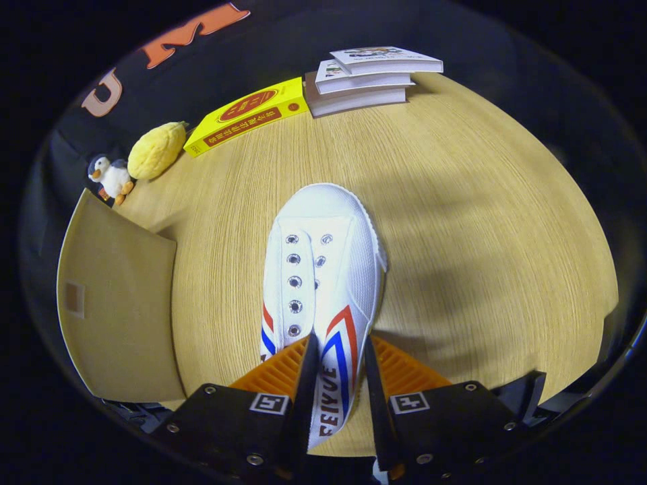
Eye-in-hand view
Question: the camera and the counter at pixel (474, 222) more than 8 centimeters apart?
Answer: yes

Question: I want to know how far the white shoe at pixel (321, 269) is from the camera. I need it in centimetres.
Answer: roughly 14.7 centimeters

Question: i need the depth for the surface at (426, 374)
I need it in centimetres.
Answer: roughly 8.2 centimeters

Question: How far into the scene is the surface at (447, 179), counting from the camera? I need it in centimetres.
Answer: roughly 19.1 centimeters

